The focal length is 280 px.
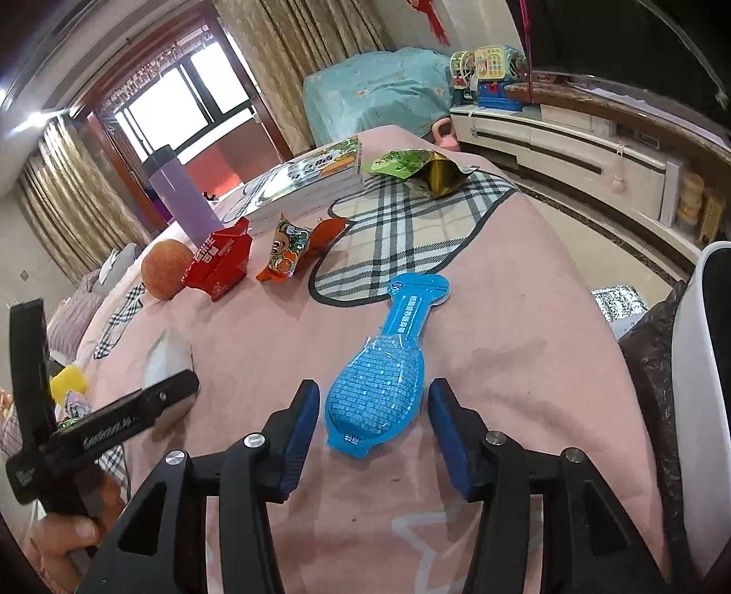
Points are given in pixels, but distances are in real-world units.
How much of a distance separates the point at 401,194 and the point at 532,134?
3.380ft

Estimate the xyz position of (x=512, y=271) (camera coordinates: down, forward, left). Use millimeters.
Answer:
(-24, 143, -79)

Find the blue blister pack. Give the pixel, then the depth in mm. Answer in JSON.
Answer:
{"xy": [381, 389], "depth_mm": 110}

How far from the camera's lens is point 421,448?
4.11 inches

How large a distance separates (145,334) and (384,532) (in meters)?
0.382

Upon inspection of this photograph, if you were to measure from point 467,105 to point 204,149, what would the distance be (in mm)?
3197

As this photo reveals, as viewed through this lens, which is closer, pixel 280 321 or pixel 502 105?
pixel 280 321

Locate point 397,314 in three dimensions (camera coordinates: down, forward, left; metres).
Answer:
(0.000, 0.144, -0.013)

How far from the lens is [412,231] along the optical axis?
0.204m

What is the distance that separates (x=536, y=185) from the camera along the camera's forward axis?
3.225 ft

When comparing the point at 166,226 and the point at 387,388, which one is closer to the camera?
the point at 387,388

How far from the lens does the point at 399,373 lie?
0.369 ft

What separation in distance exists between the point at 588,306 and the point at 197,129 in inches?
160.56

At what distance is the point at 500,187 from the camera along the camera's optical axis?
0.651 feet

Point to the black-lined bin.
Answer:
(685, 365)

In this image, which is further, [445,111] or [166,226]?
[166,226]

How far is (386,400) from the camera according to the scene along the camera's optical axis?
0.347 feet

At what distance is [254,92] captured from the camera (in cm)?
161.4

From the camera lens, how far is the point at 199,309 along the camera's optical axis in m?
0.264
